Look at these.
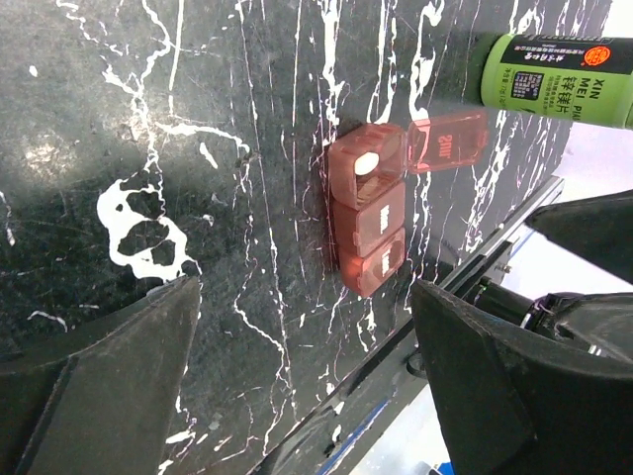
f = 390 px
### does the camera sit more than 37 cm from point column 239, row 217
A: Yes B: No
B: No

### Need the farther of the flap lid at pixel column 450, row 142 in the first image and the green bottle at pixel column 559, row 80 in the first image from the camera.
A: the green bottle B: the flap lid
A: the green bottle

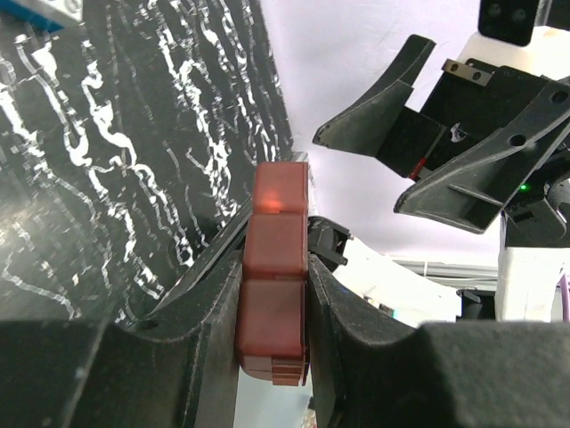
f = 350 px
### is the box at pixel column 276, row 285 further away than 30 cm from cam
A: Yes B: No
B: No

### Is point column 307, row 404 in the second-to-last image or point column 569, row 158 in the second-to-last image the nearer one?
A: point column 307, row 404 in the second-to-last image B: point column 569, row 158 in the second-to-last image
A: point column 307, row 404 in the second-to-last image

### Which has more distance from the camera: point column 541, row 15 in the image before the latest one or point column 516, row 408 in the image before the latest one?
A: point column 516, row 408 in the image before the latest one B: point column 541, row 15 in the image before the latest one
B: point column 541, row 15 in the image before the latest one

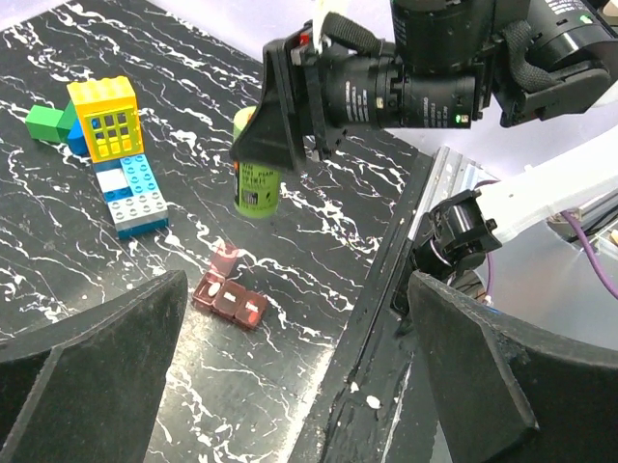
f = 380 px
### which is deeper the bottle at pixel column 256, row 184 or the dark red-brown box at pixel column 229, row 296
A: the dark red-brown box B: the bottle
A: the dark red-brown box

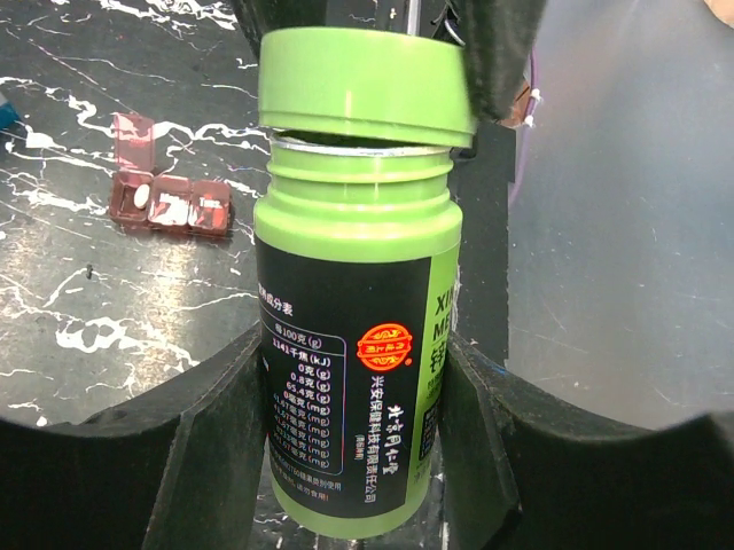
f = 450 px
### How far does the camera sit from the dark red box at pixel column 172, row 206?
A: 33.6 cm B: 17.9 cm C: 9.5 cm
A: 33.6 cm

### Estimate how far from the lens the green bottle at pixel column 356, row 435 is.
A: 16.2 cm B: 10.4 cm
B: 10.4 cm

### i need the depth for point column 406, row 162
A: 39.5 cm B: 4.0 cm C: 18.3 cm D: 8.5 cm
D: 8.5 cm

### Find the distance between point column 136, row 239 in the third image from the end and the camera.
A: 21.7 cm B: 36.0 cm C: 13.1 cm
B: 36.0 cm

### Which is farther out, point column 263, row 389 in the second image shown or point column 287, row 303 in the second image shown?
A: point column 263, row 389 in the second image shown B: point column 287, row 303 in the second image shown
A: point column 263, row 389 in the second image shown

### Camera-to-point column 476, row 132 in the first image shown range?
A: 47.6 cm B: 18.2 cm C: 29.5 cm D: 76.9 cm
B: 18.2 cm

